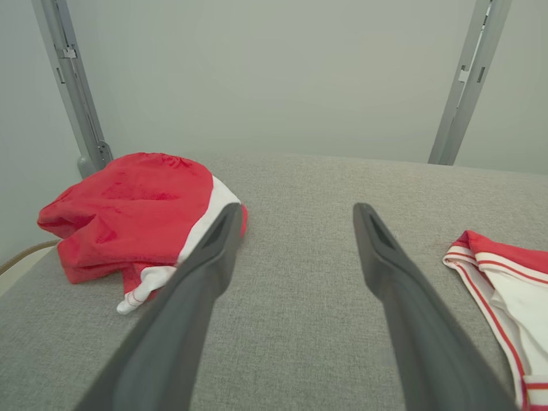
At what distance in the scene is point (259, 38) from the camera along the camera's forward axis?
2.155ft

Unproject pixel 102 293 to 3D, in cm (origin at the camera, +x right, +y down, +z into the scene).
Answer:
(-14.8, 7.6, 24.5)

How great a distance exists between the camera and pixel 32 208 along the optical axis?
1.990ft

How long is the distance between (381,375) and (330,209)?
0.602 ft

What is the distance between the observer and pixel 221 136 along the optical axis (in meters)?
0.81

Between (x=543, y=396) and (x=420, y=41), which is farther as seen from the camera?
(x=420, y=41)

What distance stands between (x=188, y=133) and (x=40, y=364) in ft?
2.31

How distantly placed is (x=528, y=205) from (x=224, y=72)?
2.235 ft

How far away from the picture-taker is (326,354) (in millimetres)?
199

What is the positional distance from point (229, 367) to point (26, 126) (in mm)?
668

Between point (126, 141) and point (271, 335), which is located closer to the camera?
point (271, 335)

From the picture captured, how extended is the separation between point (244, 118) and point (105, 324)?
2.111 ft

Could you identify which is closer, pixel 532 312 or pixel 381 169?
pixel 532 312

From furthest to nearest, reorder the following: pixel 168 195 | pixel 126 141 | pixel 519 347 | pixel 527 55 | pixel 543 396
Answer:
pixel 126 141 → pixel 527 55 → pixel 168 195 → pixel 519 347 → pixel 543 396

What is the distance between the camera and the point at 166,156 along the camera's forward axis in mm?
382

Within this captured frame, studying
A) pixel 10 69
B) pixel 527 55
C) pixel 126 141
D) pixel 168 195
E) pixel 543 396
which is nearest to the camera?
pixel 543 396

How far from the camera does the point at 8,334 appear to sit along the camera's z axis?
0.22 metres

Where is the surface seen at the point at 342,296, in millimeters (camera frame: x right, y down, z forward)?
(57, 76, 235)

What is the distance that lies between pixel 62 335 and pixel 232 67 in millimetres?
665

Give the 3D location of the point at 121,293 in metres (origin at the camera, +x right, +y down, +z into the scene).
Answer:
(-0.131, 0.076, 0.243)

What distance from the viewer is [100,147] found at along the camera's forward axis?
0.85 m

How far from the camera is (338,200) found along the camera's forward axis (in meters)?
0.35

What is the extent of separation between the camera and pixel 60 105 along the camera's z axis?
0.65 metres
